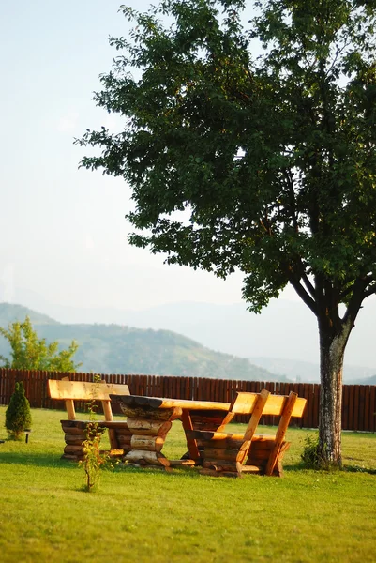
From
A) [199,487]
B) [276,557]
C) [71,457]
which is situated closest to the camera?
[276,557]

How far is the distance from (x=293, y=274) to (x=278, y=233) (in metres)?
0.86

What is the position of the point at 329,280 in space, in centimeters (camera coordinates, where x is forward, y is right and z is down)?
(1478, 263, -3)

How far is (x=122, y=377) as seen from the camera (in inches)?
1303

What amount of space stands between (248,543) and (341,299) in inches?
363

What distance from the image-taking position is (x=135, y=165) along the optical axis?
49.7ft

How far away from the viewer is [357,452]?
729 inches

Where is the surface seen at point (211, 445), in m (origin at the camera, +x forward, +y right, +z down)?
(11.73, 0.35, 2.42)

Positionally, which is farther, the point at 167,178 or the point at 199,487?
the point at 167,178

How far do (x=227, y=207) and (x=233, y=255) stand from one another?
213 cm

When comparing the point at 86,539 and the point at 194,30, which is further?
the point at 194,30

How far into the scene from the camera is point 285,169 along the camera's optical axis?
47.8ft

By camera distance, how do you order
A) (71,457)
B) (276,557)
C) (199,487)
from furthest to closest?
(71,457)
(199,487)
(276,557)

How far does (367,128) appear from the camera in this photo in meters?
13.5

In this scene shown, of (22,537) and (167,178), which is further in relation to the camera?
(167,178)

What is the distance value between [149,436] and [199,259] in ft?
14.7

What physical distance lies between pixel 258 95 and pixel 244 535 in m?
9.42

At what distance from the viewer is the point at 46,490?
8992mm

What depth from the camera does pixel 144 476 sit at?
11070 millimetres

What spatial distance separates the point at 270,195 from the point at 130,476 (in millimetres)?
5303

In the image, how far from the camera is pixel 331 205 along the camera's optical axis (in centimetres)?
1367

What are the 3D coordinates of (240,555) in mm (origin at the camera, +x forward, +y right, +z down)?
(6250, 413, 2149)

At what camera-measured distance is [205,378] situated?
31.1m
